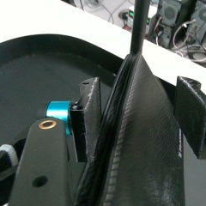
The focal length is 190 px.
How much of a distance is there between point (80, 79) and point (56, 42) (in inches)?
2.58

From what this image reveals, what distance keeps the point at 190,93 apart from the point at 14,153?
0.276 feet

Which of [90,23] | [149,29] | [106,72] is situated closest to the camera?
[106,72]

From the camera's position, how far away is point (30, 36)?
0.242m

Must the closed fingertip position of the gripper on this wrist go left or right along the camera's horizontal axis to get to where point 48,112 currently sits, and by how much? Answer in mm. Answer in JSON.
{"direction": "left", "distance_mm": 45}

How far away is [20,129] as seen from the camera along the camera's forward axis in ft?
0.611

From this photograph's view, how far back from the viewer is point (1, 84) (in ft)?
0.735

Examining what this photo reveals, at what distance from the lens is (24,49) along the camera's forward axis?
247 mm

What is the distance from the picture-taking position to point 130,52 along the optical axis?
0.174 metres

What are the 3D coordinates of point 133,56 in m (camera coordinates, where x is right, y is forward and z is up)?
(0.029, 0.171, 0.043)

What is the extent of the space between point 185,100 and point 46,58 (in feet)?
0.674

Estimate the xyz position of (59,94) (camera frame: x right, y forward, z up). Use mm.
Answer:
(-48, 215, 9)

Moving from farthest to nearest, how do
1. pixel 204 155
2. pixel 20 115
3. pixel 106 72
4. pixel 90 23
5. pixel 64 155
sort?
pixel 90 23 > pixel 106 72 > pixel 20 115 > pixel 204 155 > pixel 64 155

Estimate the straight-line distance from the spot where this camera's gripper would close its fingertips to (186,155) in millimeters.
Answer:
87

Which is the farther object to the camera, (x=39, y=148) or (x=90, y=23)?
(x=90, y=23)

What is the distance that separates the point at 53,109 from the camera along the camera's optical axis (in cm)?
8.7

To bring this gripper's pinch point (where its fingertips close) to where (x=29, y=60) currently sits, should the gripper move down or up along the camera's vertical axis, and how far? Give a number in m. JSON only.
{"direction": "up", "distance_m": 0.061}

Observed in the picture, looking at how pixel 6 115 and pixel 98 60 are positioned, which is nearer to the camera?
pixel 6 115

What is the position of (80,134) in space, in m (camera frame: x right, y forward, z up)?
(-0.010, 0.084, -0.014)

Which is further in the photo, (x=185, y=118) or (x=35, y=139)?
(x=185, y=118)

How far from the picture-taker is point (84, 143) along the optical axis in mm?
85

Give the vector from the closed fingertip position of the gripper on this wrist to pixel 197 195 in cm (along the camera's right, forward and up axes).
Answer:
(5.5, 3.2, -6.8)

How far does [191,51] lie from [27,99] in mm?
1502

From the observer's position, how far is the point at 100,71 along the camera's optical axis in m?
0.234

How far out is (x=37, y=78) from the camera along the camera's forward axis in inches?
9.11

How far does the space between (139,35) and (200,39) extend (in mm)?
1515

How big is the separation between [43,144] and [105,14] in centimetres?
200.3
